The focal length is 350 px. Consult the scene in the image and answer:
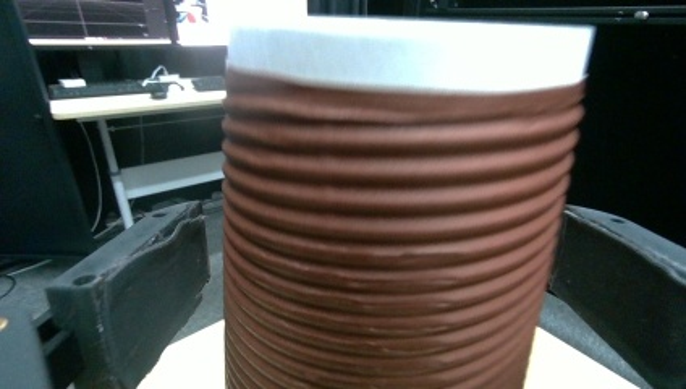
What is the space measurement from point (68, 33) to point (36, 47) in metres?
0.117

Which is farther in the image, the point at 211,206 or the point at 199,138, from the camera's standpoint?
the point at 211,206

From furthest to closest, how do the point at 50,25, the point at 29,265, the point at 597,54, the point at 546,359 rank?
1. the point at 29,265
2. the point at 50,25
3. the point at 597,54
4. the point at 546,359

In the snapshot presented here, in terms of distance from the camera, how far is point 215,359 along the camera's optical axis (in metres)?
0.436

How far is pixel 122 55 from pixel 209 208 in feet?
2.801

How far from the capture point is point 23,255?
1432mm

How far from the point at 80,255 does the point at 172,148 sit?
0.616m

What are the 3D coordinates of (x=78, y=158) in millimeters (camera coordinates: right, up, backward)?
(-1145, 159, -1506)

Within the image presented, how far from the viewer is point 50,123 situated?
3.762ft

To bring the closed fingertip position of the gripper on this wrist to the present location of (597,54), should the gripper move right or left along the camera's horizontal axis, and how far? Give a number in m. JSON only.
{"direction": "right", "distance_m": 0.670}

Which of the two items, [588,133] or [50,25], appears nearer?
[588,133]

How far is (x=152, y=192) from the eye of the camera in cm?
166.1

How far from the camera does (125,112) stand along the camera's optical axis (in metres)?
1.149

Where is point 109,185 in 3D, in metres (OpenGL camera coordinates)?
(-1.105, 0.044, -1.647)

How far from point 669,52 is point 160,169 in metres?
1.839

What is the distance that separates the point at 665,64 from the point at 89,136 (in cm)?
199.2

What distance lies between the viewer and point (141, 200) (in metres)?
1.859

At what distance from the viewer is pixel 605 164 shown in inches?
38.48

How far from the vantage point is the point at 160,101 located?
1.246 metres

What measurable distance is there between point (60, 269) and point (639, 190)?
6.997ft

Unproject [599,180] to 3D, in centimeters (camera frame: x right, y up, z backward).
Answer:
(73.7, 4.1, -100.2)

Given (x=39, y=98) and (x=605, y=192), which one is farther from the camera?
(x=39, y=98)

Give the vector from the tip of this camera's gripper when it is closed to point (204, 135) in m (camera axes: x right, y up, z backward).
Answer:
(-0.724, 0.314, -1.694)

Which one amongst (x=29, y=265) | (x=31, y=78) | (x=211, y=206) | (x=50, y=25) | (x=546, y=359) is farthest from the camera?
(x=211, y=206)

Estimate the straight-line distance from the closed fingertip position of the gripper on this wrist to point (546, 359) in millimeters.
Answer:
463

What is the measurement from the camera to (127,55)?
1.535 metres

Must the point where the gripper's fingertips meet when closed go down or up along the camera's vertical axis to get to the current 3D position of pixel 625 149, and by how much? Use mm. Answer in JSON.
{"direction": "up", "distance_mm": 128}
